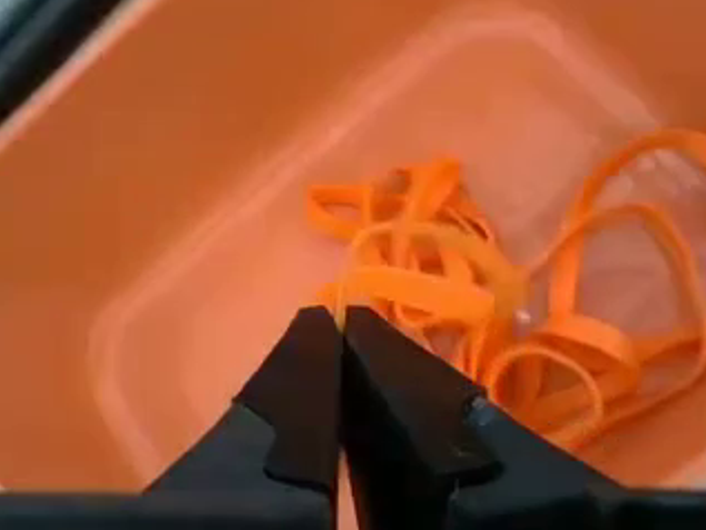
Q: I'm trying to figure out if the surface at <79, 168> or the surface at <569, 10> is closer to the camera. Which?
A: The surface at <79, 168>
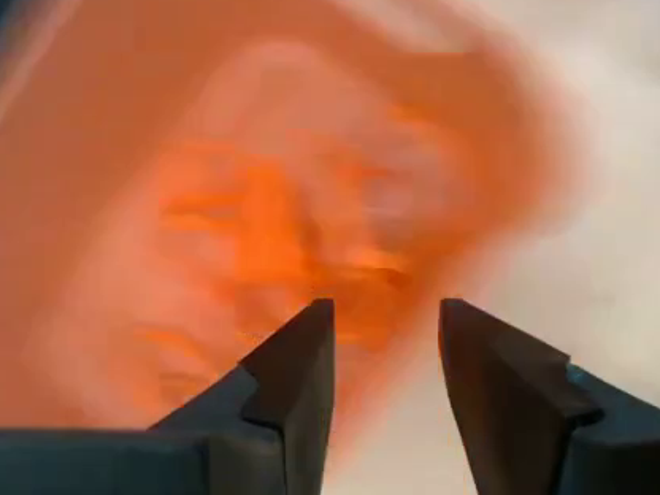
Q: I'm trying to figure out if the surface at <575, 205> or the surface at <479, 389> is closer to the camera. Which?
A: The surface at <479, 389>
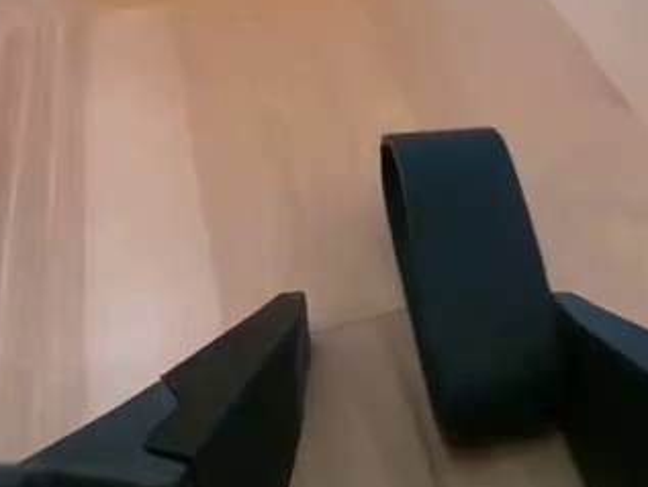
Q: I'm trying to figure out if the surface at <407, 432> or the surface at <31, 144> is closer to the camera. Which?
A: The surface at <407, 432>
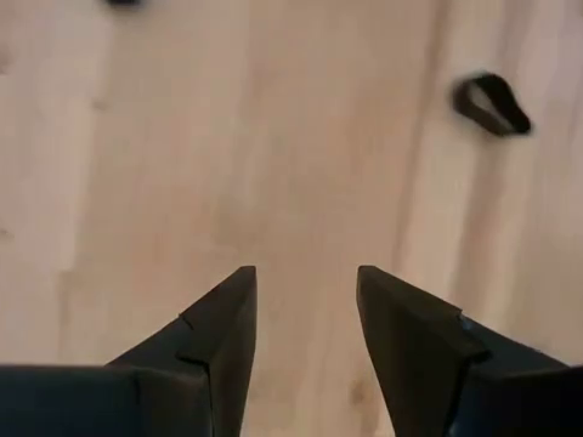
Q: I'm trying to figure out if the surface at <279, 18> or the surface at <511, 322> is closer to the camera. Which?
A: The surface at <279, 18>
